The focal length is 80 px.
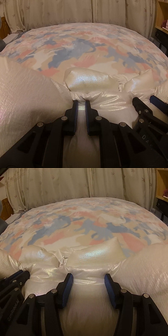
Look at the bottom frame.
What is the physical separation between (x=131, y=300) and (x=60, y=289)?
0.247 ft

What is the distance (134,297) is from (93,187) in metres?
1.239

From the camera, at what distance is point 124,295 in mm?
63

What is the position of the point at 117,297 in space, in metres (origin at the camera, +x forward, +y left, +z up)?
(0.065, -0.034, -0.046)

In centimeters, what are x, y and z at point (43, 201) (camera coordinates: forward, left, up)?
(99.3, 67.7, 84.0)

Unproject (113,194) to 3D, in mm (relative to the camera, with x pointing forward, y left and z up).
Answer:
(885, -417, 845)

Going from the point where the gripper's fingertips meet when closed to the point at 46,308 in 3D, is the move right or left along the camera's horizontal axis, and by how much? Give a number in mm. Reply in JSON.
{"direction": "left", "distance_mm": 37}

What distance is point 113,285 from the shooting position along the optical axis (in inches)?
3.29

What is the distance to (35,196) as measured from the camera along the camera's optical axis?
91.5 cm

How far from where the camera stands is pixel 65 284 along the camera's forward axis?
8.8 cm

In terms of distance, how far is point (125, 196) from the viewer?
0.864 m

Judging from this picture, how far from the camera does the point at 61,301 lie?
63mm

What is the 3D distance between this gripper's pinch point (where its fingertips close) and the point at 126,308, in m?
0.086

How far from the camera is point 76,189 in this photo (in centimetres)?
88.0

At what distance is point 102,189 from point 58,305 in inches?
49.67

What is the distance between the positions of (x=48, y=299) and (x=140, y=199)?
1.346 metres

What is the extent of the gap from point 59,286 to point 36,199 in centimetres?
150.1

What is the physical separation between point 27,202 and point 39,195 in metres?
0.304

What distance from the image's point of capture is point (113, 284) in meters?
0.085

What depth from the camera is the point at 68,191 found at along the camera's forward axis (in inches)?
35.52
